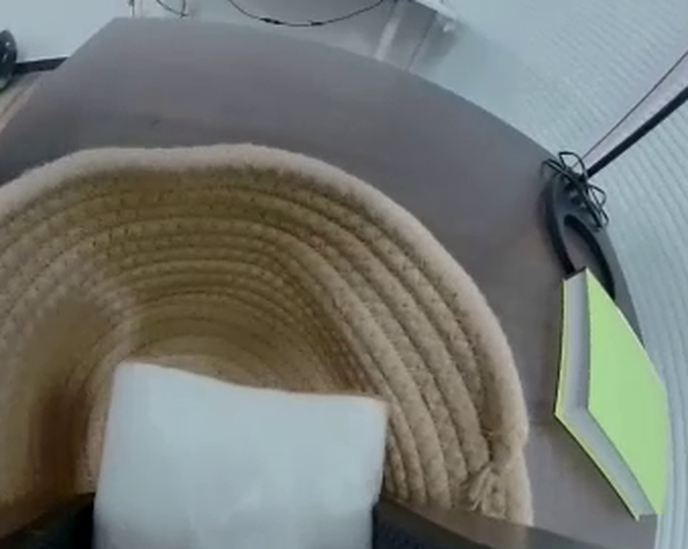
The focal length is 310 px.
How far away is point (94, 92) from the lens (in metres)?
0.204

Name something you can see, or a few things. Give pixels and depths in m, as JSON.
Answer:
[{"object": "tissue pack", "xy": [235, 521], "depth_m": 0.055}, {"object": "holder", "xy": [186, 253], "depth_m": 0.103}]

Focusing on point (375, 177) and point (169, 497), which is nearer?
point (169, 497)

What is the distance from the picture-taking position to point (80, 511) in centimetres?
4.2

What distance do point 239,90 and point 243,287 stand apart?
23.2 cm

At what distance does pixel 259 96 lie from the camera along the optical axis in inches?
10.55

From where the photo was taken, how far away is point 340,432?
77 millimetres

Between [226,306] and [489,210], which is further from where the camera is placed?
[489,210]

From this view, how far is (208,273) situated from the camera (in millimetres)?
114

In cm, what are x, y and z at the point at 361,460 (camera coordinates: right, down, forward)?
(0.8, 4.9, 7.6)

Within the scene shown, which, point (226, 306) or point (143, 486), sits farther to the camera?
point (226, 306)

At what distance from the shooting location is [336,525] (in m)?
0.065

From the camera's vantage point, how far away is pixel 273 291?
0.121m

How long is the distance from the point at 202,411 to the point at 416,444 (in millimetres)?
68

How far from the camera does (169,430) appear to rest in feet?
0.192

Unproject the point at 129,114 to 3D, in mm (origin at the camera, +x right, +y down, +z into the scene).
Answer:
(-155, -139, 200)

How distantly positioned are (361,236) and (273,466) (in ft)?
0.236
